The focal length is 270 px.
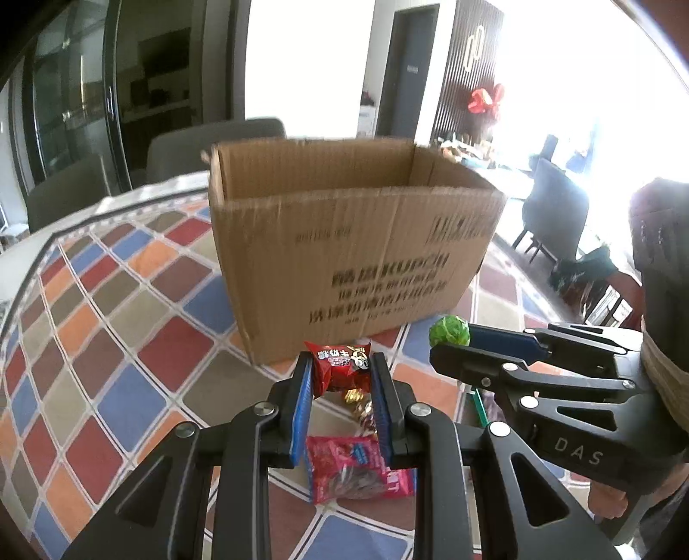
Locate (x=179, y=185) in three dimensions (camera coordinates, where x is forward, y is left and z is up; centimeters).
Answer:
(46.8, 35.6, 23.5)

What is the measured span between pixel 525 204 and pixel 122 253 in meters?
1.666

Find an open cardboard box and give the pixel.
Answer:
(344,250)

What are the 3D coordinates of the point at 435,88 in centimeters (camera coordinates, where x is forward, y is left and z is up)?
(182.7, -88.4, 191.9)

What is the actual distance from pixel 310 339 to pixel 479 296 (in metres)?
0.232

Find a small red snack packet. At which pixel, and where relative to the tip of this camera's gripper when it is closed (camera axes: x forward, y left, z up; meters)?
(338, 366), offset (-0.015, 0.001, 0.002)

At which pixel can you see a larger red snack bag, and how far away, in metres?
[357,469], 0.156 metres

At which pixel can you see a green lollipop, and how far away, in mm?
(449, 330), 137 mm

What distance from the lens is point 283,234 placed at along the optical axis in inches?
5.26

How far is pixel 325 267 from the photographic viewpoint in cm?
16.2

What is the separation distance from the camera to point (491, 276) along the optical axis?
0.348 m

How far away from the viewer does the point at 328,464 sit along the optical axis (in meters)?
0.158

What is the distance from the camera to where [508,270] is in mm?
365

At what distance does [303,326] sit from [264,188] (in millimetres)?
149

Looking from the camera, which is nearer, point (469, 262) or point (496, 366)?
point (496, 366)

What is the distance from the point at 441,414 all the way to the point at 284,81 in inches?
54.60

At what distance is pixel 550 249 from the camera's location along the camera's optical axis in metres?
1.070

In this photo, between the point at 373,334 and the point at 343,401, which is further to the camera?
the point at 373,334

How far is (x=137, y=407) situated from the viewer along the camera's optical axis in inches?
6.65

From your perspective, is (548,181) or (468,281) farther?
(548,181)

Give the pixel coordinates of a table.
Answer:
(107,344)

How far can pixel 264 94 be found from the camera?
957 millimetres
